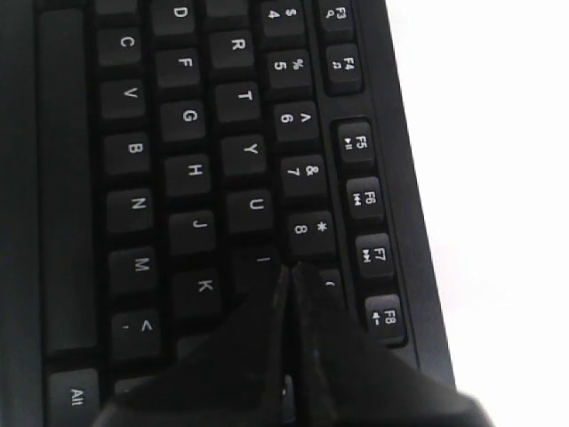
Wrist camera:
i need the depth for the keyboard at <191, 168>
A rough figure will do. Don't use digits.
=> fourteen centimetres
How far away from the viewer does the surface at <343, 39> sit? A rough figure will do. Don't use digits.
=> sixteen centimetres
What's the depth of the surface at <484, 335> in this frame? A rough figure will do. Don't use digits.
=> sixteen centimetres
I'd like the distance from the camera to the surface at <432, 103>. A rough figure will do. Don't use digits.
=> eighteen centimetres
